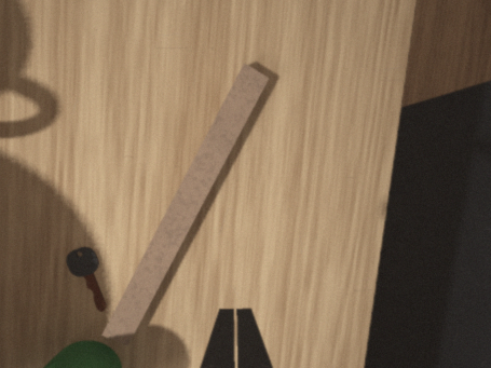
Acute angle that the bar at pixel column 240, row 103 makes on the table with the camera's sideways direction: 61°
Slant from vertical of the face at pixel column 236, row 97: 90°
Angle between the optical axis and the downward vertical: 10°
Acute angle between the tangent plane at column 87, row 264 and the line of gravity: 90°
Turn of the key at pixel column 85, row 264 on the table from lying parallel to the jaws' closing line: 73°
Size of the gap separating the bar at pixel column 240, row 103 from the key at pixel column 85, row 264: 0.7 centimetres
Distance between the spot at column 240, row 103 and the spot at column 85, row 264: 16.0 centimetres
